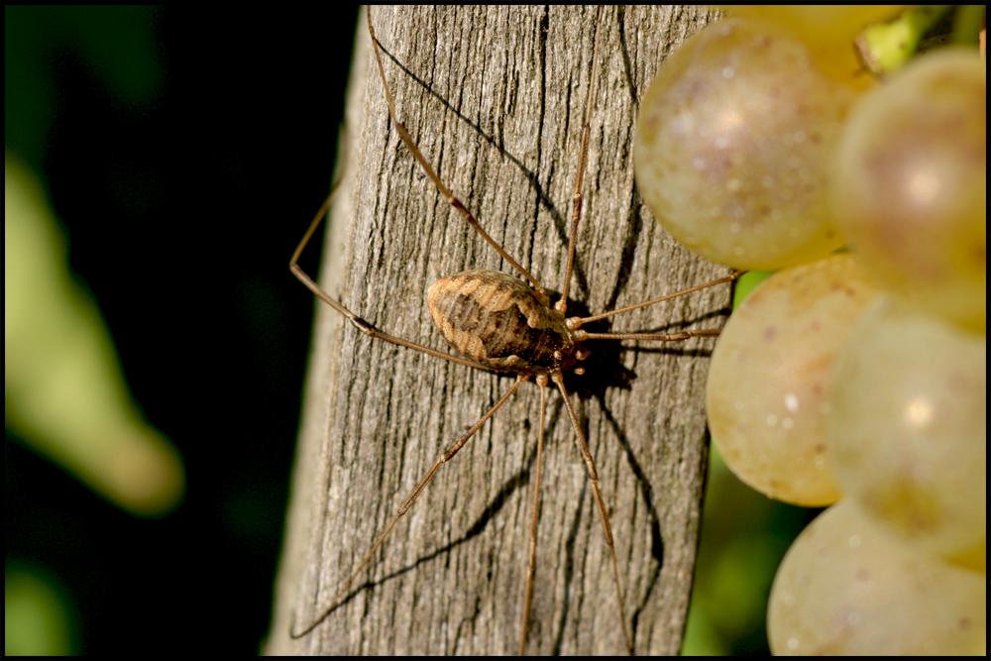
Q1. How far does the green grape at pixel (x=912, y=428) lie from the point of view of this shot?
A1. 4.7 centimeters.

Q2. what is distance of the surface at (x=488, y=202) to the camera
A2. 7.1 centimeters.

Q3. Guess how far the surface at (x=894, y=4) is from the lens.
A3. 5.0 centimeters.

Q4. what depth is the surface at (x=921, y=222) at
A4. 4.4 centimeters.

